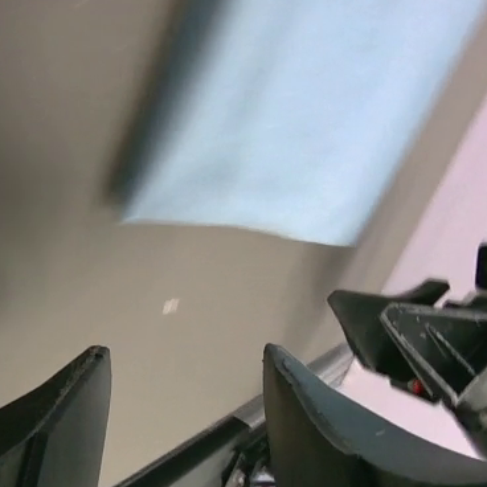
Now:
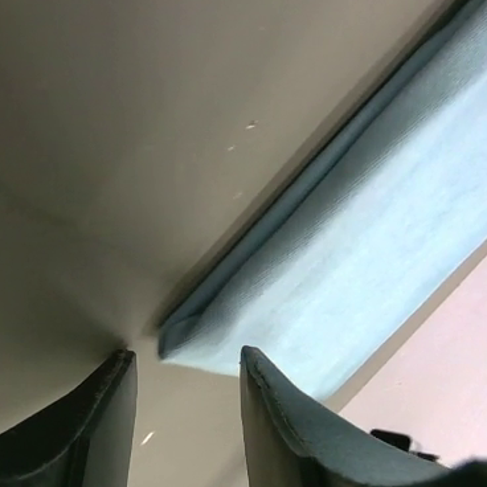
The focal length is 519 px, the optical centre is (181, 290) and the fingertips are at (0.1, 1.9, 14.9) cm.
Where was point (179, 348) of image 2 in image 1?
[136, 202]
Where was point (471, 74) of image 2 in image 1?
out of view
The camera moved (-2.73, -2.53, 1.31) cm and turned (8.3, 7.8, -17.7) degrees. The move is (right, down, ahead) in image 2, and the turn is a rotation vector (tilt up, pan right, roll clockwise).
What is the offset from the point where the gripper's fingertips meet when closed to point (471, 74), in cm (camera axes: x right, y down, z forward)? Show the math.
In image 1: out of view, so can't triangulate
Estimated depth ≈ 14.3 cm
Right of the camera = (x − centre x) × depth ÷ focal length = (471 − 181) × 14.3 ÷ 519 = 8.0 cm
Down from the camera = (y − centre y) × depth ÷ focal length = (74 − 290) × 14.3 ÷ 519 = -6.0 cm
From the fingertips = (right, down, depth) − fingertips = (8.0, -6.0, 14.3) − (0.1, 1.9, 14.9) = (7.9, -7.9, -0.6) cm
Between the fingers? no
